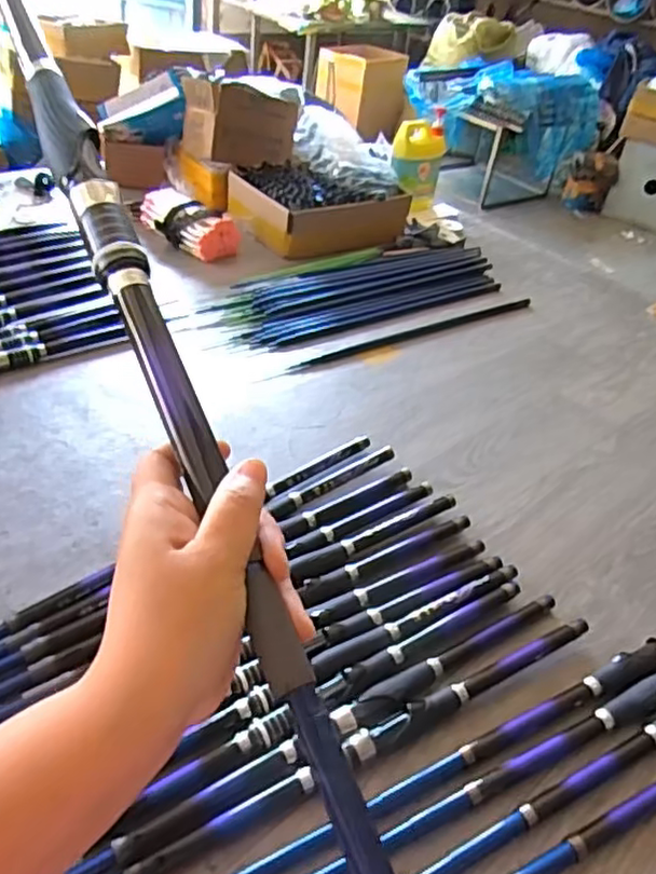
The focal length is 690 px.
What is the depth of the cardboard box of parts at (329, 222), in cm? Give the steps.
Endpoints: (228, 210), (402, 234)
Actual span ≈ 41.5 cm
Span in pixels = √((402 - 228)² + (234 - 210)²) = 176 px
Depth = focal length × actual span / span in pixels = 690 × 41.5 / 176 = 162.7 cm
